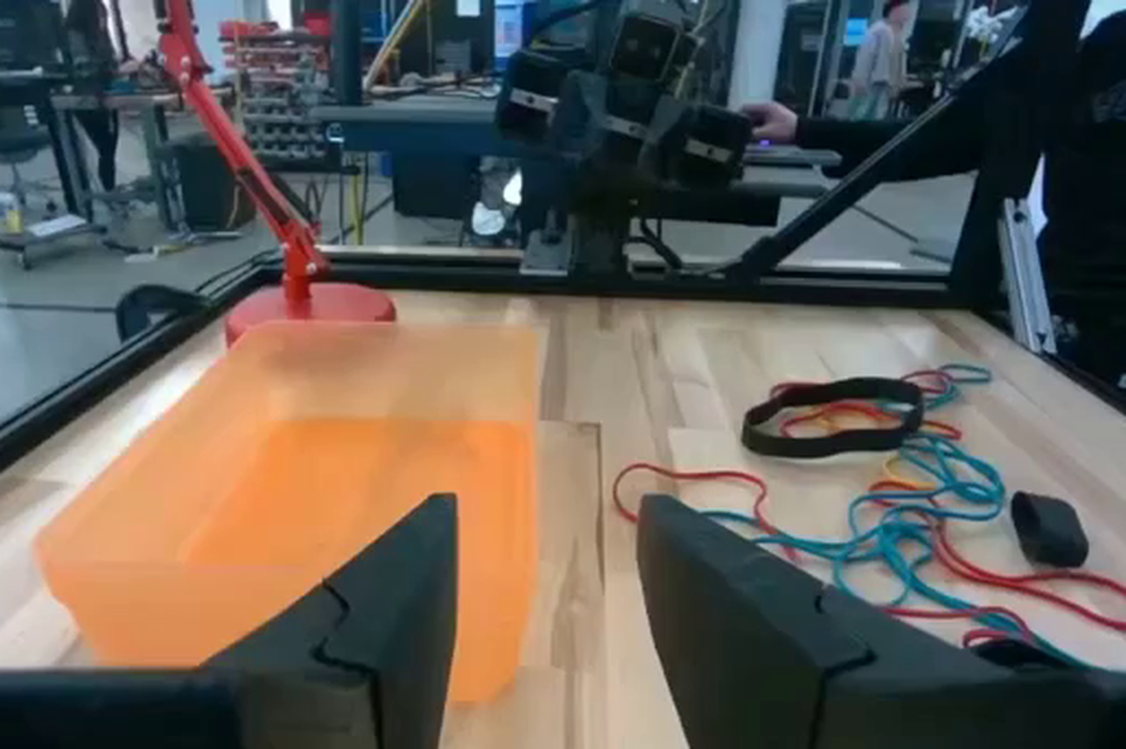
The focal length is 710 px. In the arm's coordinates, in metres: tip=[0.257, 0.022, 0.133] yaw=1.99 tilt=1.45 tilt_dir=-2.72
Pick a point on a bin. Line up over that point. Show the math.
Bin: pixel (307, 504)
Where the gripper would land: below the image
Error right in the image: about -0.090 m
Error up in the image: about 0.174 m
Image right, in the arm's axes = (cos(yaw), sin(yaw)) = (cos(1.99), sin(1.99)) = (-0.407, 0.913)
Image up, in the arm's axes = (-sin(yaw), cos(yaw)) = (-0.913, -0.407)
Move = error right * image right + error up * image up = -0.090 * (-0.407, 0.913) + 0.174 * (-0.913, -0.407) = (-0.122, -0.153) m
Target = tip + move = (0.257, 0.022) + (-0.122, -0.153) = (0.135, -0.131) m
Length of the move = sqrt((-0.122)^2 + (-0.153)^2) = 0.196 m
Lined up before the move (within 0.02 m)? 0.196 >= 0.02, so no
